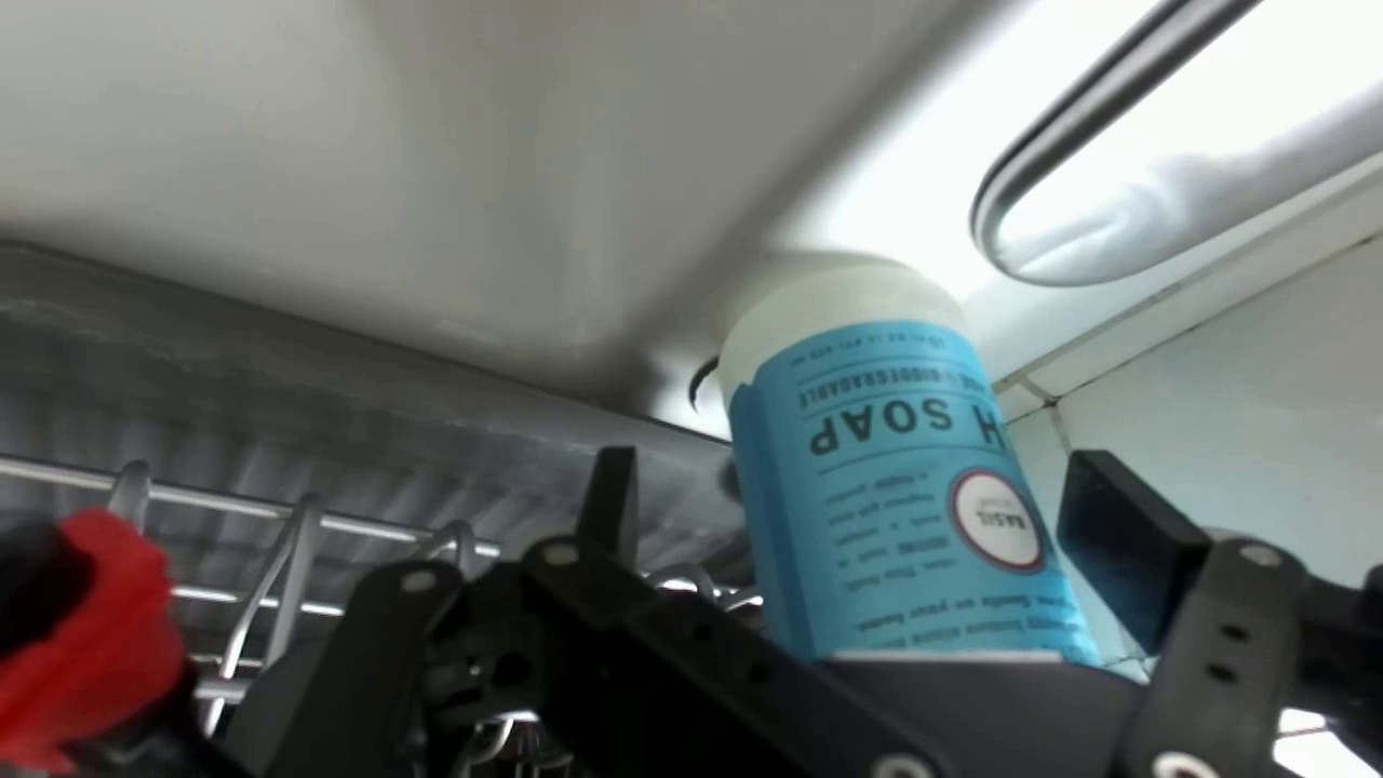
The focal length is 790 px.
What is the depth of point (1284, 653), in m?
0.088
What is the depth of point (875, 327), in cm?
16.5
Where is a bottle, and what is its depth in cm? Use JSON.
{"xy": [904, 552], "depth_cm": 13.9}
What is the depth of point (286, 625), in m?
0.139
